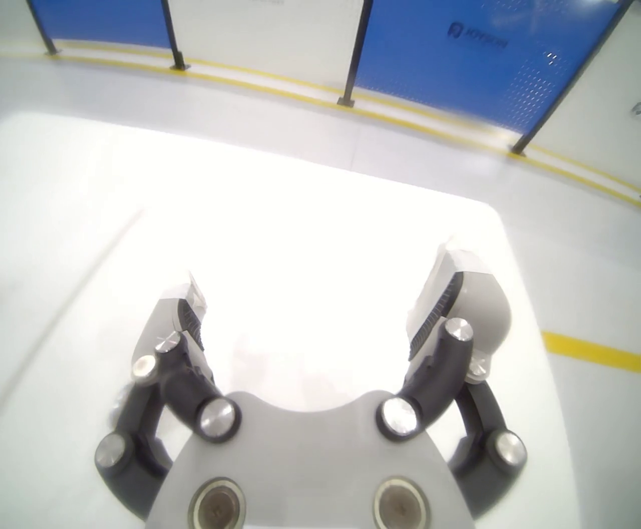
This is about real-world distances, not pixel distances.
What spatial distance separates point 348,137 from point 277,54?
88.9 centimetres

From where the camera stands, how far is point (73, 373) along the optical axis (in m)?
0.213

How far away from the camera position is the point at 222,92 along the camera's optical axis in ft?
5.861

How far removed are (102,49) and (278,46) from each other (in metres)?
1.700

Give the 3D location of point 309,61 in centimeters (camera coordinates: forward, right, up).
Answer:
(176.0, -5.1, 145.3)

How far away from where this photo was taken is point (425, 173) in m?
1.556

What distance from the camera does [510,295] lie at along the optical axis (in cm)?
32.7

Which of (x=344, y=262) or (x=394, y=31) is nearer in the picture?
(x=344, y=262)

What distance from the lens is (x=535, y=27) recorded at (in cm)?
127.5

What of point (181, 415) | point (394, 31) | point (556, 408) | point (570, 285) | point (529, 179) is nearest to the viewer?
point (181, 415)

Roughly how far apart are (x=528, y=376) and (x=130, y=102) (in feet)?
7.876

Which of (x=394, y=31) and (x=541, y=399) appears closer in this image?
(x=541, y=399)

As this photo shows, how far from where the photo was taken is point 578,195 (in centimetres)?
169.7

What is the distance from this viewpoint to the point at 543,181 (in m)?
1.719

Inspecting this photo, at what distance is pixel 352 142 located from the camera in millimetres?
1636

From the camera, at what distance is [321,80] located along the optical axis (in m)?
1.851

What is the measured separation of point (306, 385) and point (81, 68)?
10.180 ft

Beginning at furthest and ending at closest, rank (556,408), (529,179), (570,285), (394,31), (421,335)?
1. (529,179)
2. (394,31)
3. (570,285)
4. (556,408)
5. (421,335)

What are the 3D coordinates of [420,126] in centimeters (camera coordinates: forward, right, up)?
(185.3, 81.7, 100.3)

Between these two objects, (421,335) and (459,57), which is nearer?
(421,335)

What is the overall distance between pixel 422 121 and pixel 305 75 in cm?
100.1

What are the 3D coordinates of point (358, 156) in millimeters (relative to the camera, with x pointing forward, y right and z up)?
(1561, 272, 640)

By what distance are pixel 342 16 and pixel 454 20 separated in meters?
0.713
